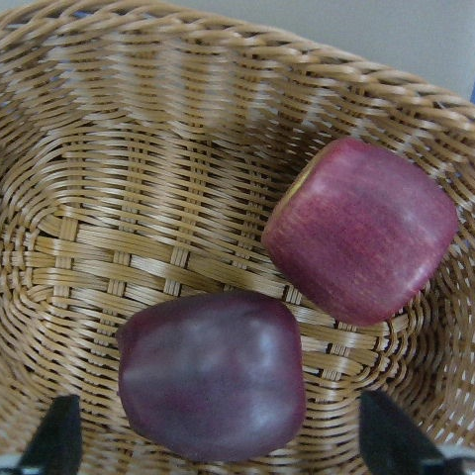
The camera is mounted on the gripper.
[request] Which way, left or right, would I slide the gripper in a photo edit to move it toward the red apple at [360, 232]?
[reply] Right.
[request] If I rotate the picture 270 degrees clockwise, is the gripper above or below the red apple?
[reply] Below.
